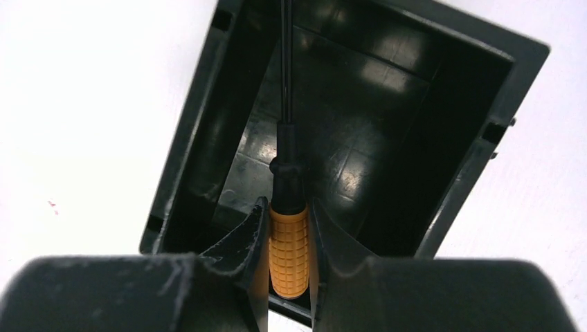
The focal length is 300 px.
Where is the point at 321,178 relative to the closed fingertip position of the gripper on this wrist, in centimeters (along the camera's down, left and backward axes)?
(-1.0, -2.0, -4.4)

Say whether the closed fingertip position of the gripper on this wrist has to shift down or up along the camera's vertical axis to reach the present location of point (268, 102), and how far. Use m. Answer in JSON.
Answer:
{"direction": "up", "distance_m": 0.058}

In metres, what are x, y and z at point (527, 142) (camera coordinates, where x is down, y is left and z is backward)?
(-0.015, -0.145, -0.183)

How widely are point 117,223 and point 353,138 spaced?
0.18m

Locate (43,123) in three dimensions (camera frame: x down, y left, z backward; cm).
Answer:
(-3.0, 17.3, -20.7)

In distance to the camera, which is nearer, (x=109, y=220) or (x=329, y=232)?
(x=329, y=232)

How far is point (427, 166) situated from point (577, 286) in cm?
15.9

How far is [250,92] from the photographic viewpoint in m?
0.17

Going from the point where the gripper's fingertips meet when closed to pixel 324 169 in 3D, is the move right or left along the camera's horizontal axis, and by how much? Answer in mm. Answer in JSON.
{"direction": "right", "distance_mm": 21}

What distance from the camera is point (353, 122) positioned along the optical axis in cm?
18.5

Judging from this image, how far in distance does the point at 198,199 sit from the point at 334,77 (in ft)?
0.35

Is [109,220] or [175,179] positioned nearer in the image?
[175,179]

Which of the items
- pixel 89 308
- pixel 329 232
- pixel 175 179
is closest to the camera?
pixel 89 308

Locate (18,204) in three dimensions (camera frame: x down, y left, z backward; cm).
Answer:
(2.8, 20.3, -22.0)

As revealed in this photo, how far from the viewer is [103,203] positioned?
0.703ft

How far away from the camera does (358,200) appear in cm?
19.3

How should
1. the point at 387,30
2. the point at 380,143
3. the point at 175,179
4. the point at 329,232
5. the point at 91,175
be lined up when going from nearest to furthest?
1. the point at 329,232
2. the point at 175,179
3. the point at 387,30
4. the point at 380,143
5. the point at 91,175

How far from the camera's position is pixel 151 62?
0.19 m

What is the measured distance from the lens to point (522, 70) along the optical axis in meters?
0.10

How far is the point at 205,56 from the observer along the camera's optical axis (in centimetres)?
11.4

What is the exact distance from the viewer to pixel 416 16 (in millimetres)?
105

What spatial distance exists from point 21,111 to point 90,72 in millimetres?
59

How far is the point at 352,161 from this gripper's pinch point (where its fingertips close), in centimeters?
6.0

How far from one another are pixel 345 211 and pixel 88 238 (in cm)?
18.9

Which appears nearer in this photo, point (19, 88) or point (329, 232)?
point (329, 232)

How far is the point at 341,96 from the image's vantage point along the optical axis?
183 millimetres
